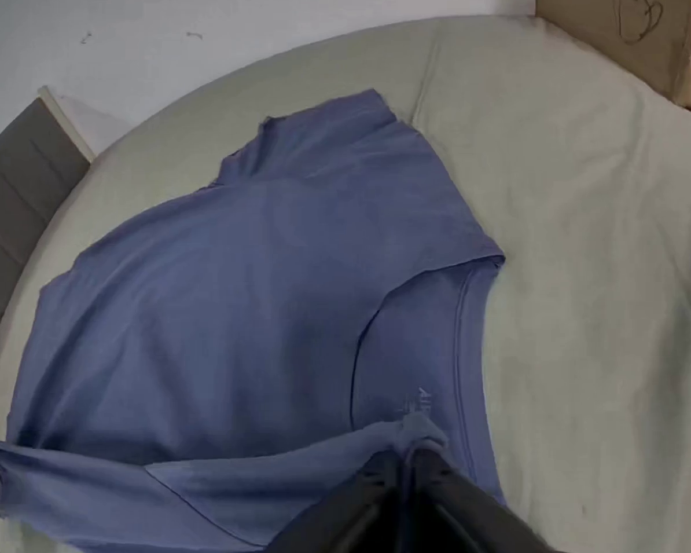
<question>Who is nearer to the camera, the point at <378, 123> or the point at <408, 158>?</question>
<answer>point at <408, 158></answer>
<question>What's the distance to the point at <438, 462> from the camera position (cm)? Number only.</question>
<answer>8.7</answer>
<question>Estimate the camera's range to the point at <253, 105>. I need it in cm. Number only.</question>
<answer>52.1</answer>
<question>In terms of depth, which comes first from the camera: the point at <551, 528> or the point at <366, 186>?</question>
<answer>point at <551, 528></answer>
